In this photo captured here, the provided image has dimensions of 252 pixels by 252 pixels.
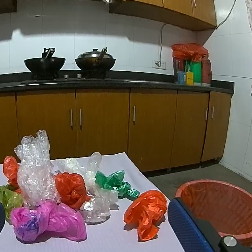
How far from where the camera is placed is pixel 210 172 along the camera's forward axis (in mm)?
1754

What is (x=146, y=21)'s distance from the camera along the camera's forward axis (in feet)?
6.216

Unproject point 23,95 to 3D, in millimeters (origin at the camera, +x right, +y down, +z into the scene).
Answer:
(-619, -203, 1080)

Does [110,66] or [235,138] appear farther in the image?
[235,138]

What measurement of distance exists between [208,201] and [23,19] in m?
1.893

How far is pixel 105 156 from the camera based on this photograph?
2.326 feet

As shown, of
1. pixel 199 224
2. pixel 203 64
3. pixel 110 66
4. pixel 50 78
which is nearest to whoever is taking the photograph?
pixel 199 224

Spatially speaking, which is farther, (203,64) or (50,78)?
(203,64)

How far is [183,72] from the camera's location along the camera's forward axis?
1.943 metres

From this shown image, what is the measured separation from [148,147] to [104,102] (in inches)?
19.80

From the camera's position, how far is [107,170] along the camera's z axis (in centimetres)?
61.3

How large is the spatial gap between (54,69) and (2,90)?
45.1 cm

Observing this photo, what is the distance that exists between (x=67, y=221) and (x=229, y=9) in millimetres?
2299

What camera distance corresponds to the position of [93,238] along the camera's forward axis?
1.049ft

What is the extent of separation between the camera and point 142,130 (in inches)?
57.62

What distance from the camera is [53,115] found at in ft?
3.884

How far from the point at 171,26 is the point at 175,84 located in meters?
0.992

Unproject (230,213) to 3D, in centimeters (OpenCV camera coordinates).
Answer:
(36.0, 26.8, 53.3)

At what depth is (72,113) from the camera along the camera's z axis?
1.230 metres

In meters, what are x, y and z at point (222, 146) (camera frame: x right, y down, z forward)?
(1.023, 0.191, 1.888)

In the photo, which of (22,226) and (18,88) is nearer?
(22,226)

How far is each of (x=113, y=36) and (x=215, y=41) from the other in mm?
1147

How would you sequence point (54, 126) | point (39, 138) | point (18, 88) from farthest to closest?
point (54, 126) > point (18, 88) > point (39, 138)
